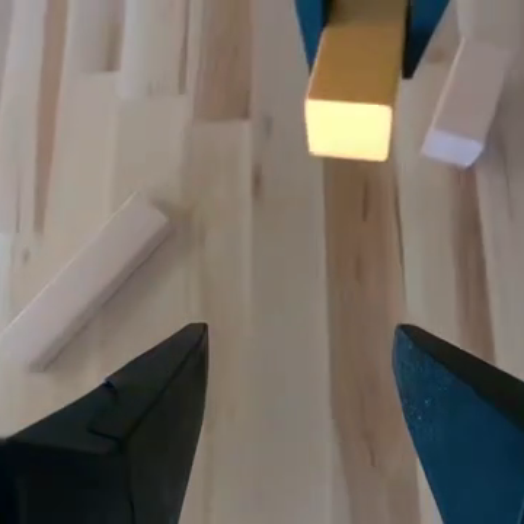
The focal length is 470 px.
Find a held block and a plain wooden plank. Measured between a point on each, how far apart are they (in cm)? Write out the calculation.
Held block: at (351, 90), depth ≈ 15.5 cm
Plain wooden plank: at (80, 281), depth ≈ 27.6 cm
Difference in the image plane ≈ 15.2 cm
Depth difference = 27.6 - 15.5 = 12.1 cm
Distance = √(difference in the image plane² + depth difference²) = √(15.2² + 12.1²) = 19.4 cm
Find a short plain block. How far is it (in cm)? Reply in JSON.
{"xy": [466, 99], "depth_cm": 25.3}
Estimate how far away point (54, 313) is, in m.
0.279
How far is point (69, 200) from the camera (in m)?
0.304
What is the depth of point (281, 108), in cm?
29.9
